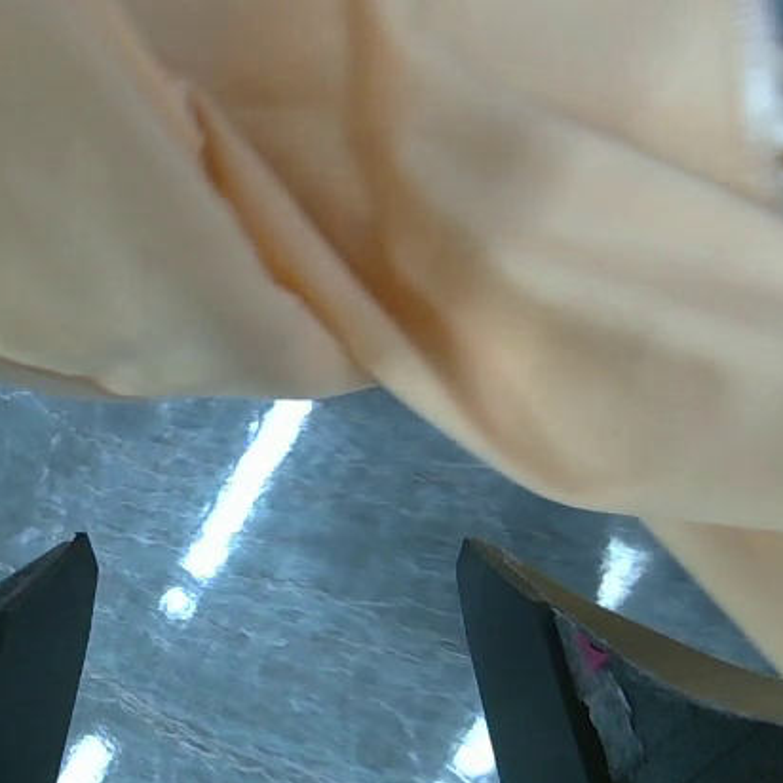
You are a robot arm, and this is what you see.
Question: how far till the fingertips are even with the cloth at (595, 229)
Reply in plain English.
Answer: Around 3.5 in to go.

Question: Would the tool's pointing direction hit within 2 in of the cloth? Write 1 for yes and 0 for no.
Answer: 0

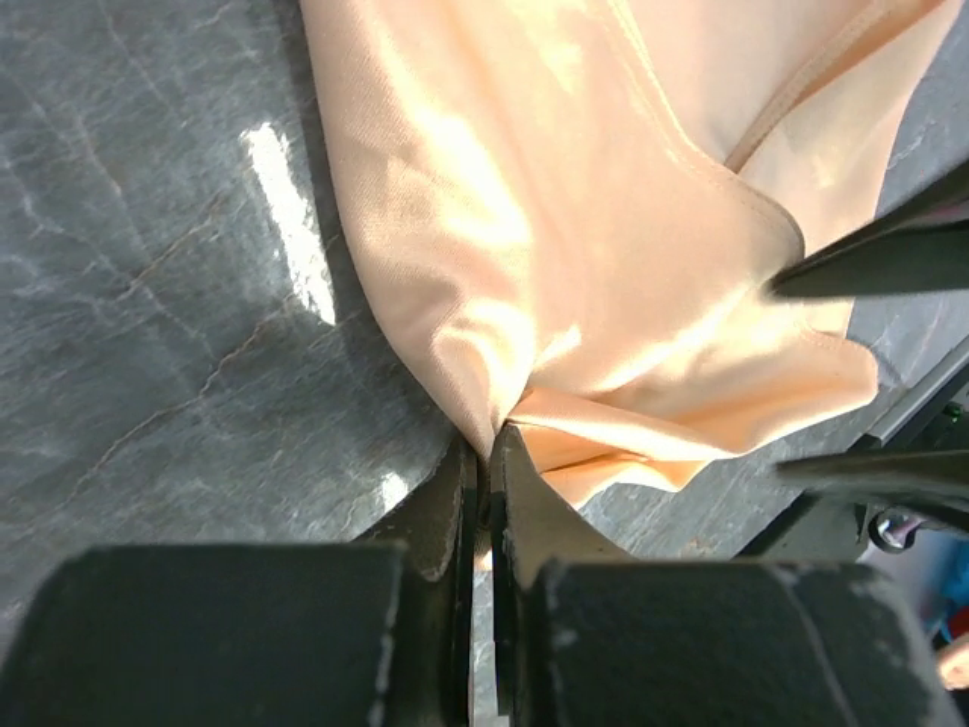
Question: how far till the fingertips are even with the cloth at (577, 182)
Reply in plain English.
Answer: Around 2.4 in to go.

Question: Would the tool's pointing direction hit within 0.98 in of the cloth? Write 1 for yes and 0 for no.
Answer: 0

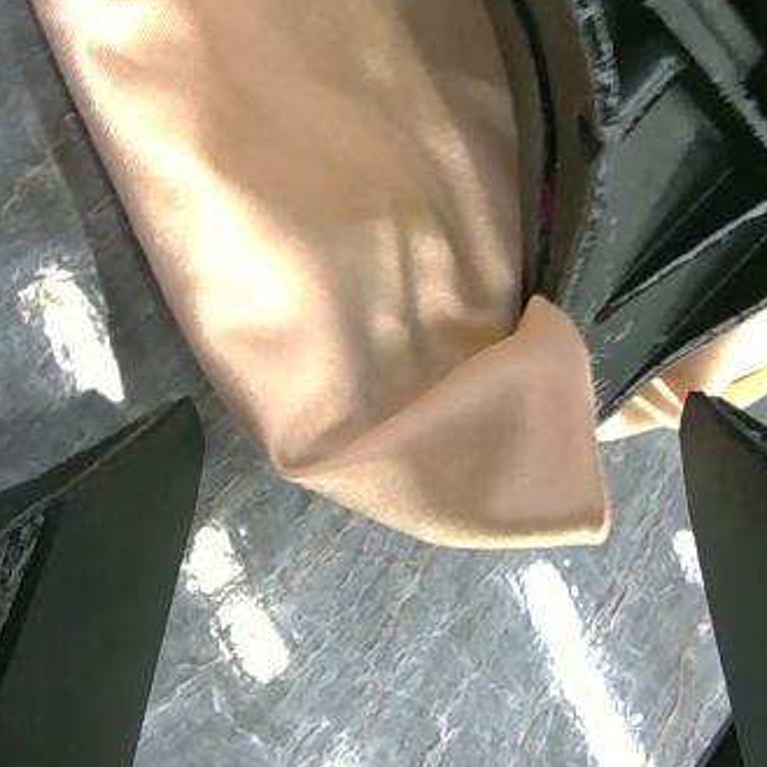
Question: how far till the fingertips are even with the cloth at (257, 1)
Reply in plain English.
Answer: Around 3.2 in to go.

